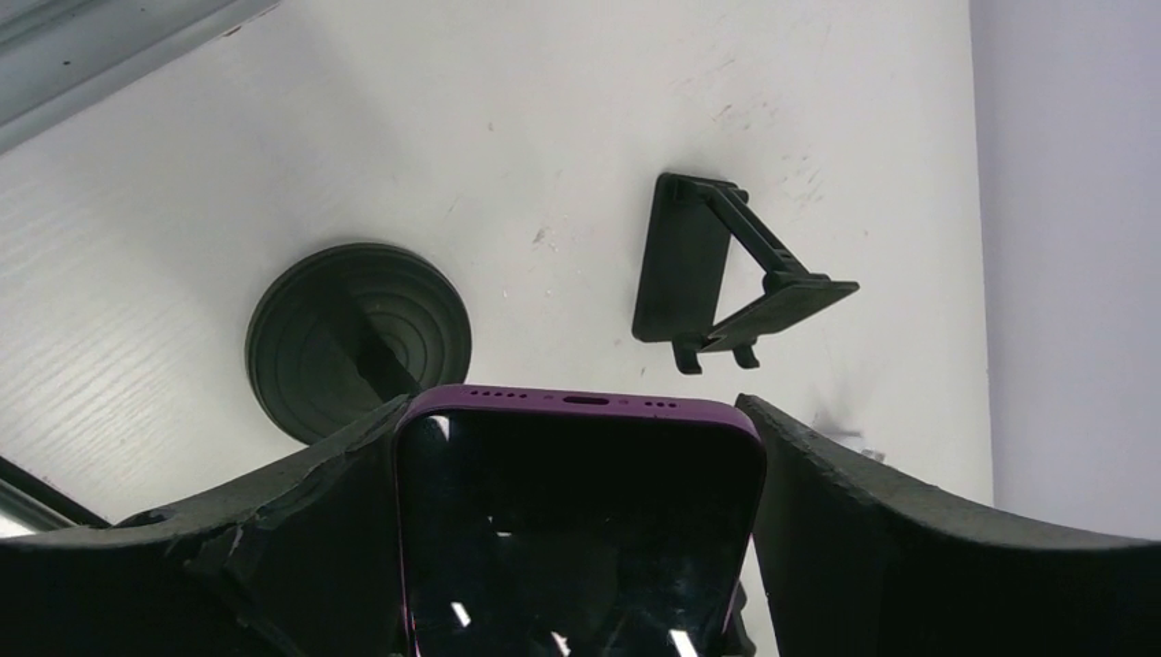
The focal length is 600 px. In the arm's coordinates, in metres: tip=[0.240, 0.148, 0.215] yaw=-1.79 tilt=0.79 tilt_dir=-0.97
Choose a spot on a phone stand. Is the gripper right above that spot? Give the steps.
Phone stand: pixel (703, 215)
Where the gripper would land: (582, 407)
Gap right in the image ≈ 0.222 m
Gap up in the image ≈ 0.011 m
Image right, in the arm's axes = (cos(yaw), sin(yaw)) = (cos(-1.79), sin(-1.79)) = (-0.217, -0.976)
Image up, in the arm's axes = (-sin(yaw), cos(yaw)) = (0.976, -0.217)
Move = gap right × image right + gap up × image up = 0.222 × (-0.217, -0.976) + 0.011 × (0.976, -0.217) = (-0.037, -0.219) m
Target = tip + move = (0.240, 0.148) + (-0.037, -0.219) = (0.203, -0.071) m
Length of the move = √((-0.037)² + (-0.219)²) = 0.222 m
Lined up (within 0.02 m)? 0.222 ≥ 0.02, so no
